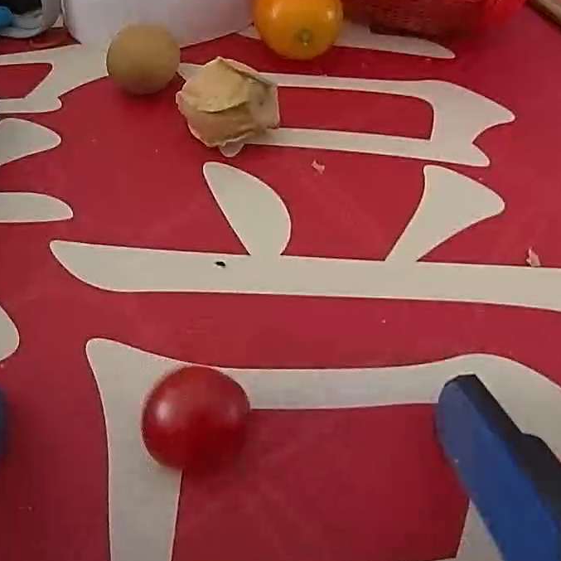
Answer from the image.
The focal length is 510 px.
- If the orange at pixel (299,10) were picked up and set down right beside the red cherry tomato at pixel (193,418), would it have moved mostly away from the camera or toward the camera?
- toward the camera
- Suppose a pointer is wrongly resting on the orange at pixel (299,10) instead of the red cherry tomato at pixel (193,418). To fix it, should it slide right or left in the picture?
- left
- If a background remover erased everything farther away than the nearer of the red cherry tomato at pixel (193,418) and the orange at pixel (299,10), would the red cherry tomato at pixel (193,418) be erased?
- no
